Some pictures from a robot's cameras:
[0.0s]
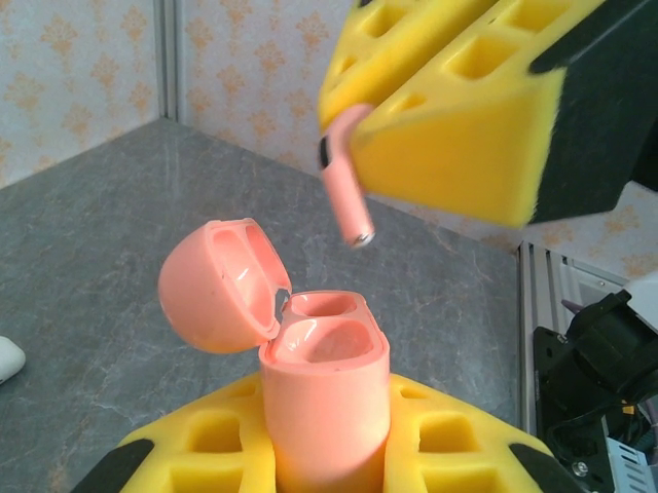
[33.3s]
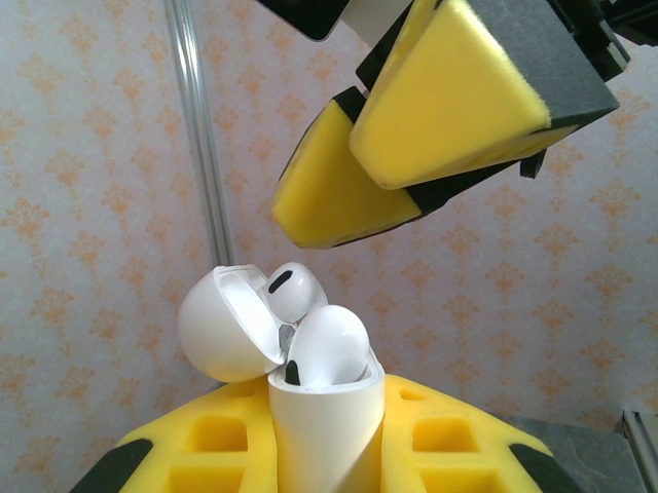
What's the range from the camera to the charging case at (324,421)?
6.4 cm
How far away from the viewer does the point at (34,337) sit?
53.8 cm
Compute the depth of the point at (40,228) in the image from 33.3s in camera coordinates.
54.4 cm
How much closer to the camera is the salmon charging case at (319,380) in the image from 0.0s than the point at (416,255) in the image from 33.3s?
64.7 cm
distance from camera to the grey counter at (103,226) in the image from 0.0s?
52.3 cm
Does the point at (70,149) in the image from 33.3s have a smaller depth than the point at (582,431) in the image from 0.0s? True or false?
false
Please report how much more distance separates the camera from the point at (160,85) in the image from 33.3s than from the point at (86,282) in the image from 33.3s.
11.9 cm
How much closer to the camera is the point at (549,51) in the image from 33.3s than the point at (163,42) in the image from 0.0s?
63.4 cm
